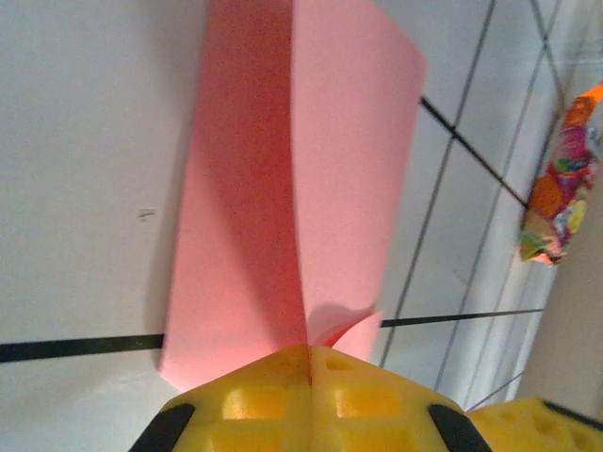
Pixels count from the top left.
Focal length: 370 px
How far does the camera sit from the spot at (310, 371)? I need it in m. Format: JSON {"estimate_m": 0.075}
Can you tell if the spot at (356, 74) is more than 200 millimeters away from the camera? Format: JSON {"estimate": false}
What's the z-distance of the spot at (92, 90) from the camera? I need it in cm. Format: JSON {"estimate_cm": 7.0}
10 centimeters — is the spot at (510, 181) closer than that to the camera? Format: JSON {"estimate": false}
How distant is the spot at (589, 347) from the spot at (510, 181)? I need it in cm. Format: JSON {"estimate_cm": 46.5}
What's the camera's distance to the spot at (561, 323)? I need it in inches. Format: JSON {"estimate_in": 23.1}
